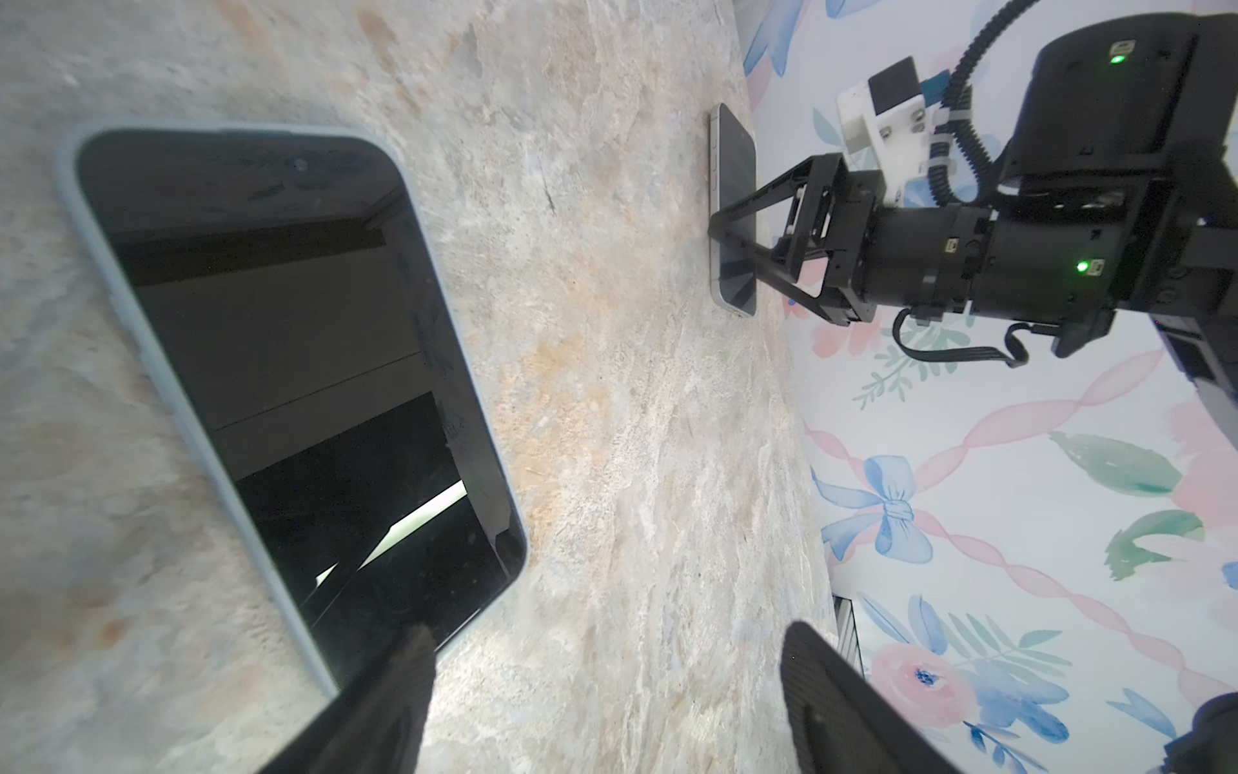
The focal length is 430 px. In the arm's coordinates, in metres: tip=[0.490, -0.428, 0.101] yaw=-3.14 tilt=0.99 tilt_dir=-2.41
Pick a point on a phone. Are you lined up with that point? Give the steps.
Phone: at (251, 232)
Spot straight below the gripper: (432, 584)
Error right in the image ≈ -0.056 m
Error up in the image ≈ 0.091 m
Image right, in the arm's axes = (cos(yaw), sin(yaw)) = (cos(-3.14), sin(-3.14)) = (-1.000, -0.002)
Image up, in the arm's axes = (-sin(yaw), cos(yaw)) = (0.002, -1.000)
Move = error right × image right + error up × image up = -0.056 × (-1.000, -0.002) + 0.091 × (0.002, -1.000) = (0.056, -0.091) m
New position = tip + move = (0.490, -0.428) + (0.056, -0.091) = (0.546, -0.519) m
Distance to move = √(0.056² + (-0.091)²) = 0.107 m
Lined up (within 0.02 m)? 0.107 ≥ 0.02, so no
